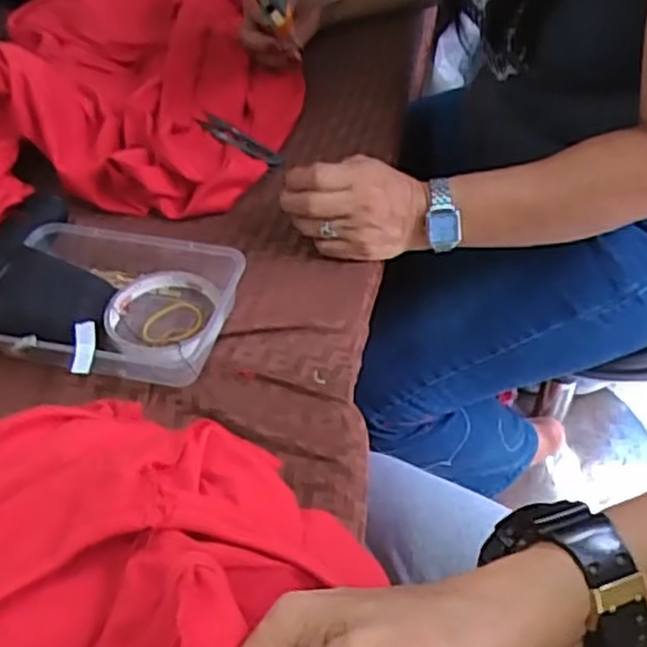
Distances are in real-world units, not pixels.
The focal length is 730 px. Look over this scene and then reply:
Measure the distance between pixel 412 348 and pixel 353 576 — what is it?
36.5 centimetres

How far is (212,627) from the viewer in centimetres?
26.6

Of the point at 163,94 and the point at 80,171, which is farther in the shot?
the point at 163,94

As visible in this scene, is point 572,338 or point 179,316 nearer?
point 179,316

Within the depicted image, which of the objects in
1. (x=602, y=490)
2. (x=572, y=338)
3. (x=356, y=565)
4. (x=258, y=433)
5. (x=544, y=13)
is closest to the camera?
(x=356, y=565)

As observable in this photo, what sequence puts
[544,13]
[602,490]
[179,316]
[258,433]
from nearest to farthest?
[258,433], [179,316], [544,13], [602,490]

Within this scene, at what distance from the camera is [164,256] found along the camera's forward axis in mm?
567

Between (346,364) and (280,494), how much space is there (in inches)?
5.97

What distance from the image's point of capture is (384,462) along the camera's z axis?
24.75 inches

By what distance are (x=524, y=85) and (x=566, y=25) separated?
0.08m

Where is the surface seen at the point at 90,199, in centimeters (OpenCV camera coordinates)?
(-20.0, -10.6, 62.7)

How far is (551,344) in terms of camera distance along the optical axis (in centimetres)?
69.0

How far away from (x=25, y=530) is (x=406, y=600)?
0.639 feet

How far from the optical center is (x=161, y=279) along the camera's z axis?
0.56 m

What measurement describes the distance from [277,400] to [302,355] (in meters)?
0.04

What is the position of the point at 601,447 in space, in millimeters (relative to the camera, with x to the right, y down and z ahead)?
(441, 197, 1140)

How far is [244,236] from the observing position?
0.60m

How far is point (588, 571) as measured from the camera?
261 millimetres

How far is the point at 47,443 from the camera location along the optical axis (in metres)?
0.39

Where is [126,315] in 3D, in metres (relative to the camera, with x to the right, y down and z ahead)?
(-0.150, -0.006, 0.555)

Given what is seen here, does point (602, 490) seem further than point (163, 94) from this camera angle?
Yes

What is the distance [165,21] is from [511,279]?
453 millimetres

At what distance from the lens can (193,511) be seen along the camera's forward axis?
13.40 inches
